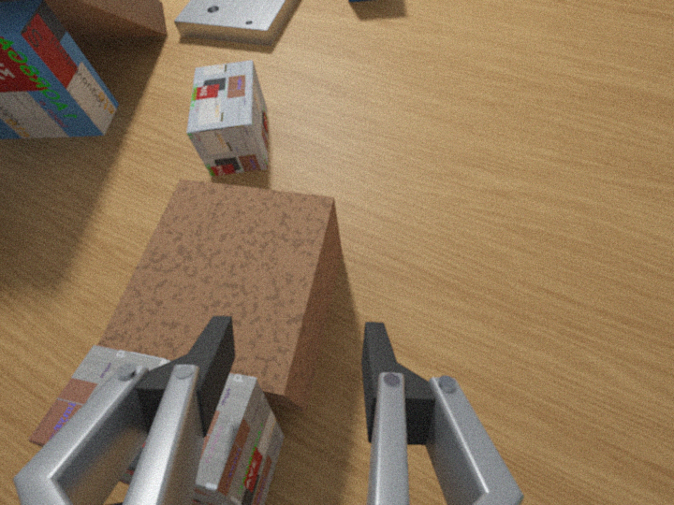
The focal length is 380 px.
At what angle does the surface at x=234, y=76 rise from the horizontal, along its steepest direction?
0 deg

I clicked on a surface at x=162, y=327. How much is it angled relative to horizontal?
0 deg

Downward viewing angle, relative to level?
61 deg

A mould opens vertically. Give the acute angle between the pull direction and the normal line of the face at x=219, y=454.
13 deg

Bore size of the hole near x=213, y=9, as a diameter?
1.3 cm

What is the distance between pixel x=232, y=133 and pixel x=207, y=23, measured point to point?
19.2 cm

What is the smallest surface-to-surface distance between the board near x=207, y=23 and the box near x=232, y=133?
9.0 cm

